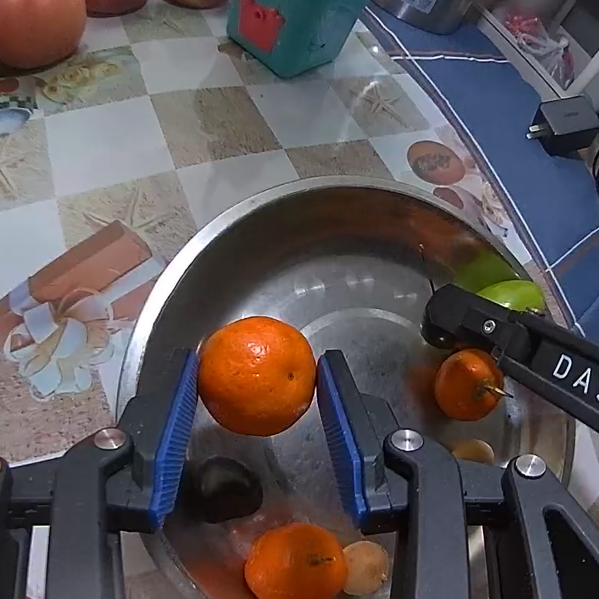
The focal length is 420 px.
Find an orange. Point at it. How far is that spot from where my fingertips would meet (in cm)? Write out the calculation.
Where the fingertips would meet: at (251, 358), depth ≈ 13.1 cm
Orange: at (258, 367), depth ≈ 11.2 cm
Ahead = object depth − fingertip depth = 11.2 − 13.1 = -1.9 cm
Right of the fingertips ≈ 0.2 cm
Down from the fingertips ≈ -0.2 cm
Straight-line distance = √(ahead² + right² + down²) = √((-1.9)² + 0.2² + (-0.2)²) = 1.9 cm
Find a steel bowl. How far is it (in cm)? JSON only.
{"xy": [346, 259], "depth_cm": 22.2}
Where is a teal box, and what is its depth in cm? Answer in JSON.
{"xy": [292, 27], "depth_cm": 24.7}
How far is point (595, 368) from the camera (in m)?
0.071
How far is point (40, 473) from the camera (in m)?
0.068
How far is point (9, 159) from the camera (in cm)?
20.8
